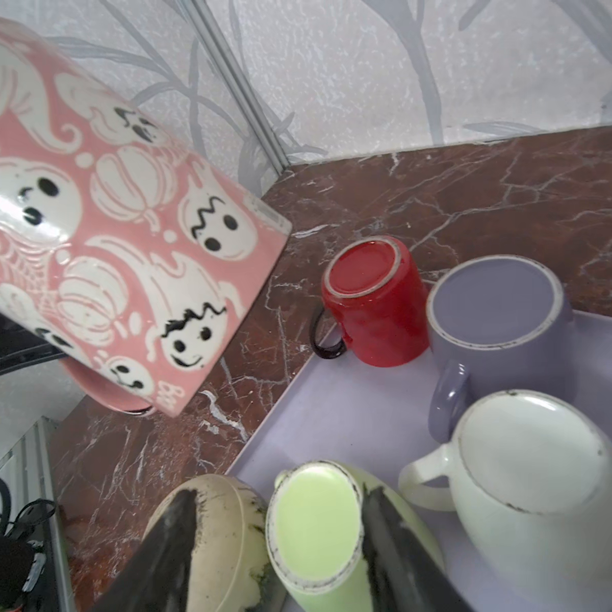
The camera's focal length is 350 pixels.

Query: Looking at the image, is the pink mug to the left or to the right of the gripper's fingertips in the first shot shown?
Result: left
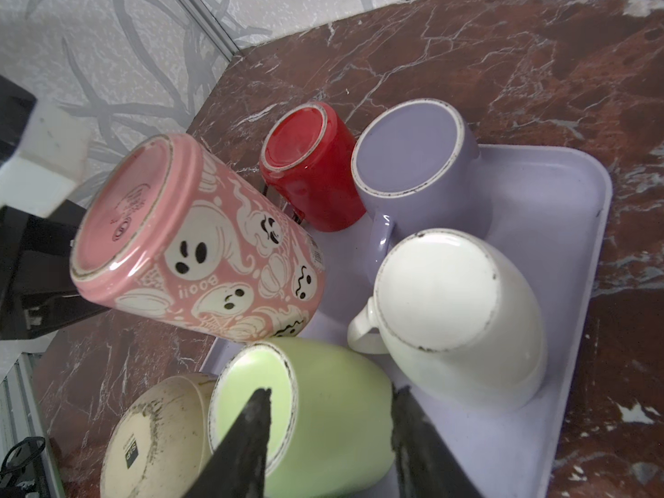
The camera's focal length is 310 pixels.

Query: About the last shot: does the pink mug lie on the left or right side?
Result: left
